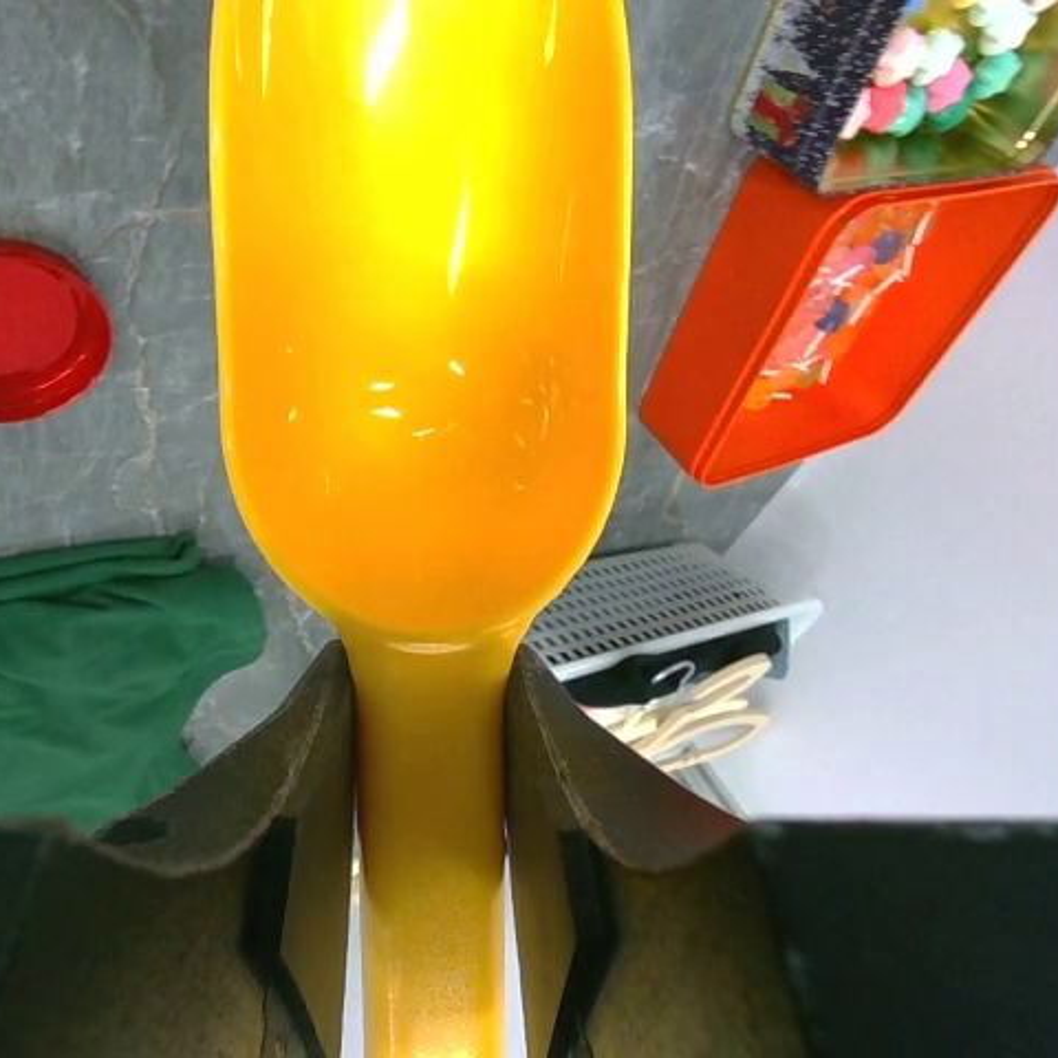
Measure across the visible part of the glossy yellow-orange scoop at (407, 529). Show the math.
Physical size ≈ 5.1 cm
Opposite edges: (247, 529), (602, 529)
Size in the image = 602 - 247 = 355 px
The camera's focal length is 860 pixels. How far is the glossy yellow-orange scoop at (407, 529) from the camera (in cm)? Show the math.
Depth = focal length × physical size / size in the image = 860 × 5.1 / 355 = 12.4 cm
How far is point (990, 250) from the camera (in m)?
0.488
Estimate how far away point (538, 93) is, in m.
0.124
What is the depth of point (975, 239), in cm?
49.3
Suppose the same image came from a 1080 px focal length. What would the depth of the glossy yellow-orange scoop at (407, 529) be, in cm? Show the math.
Depth = focal length × physical size / size in the image = 1080 × 5.1 / 355 = 15.5 cm
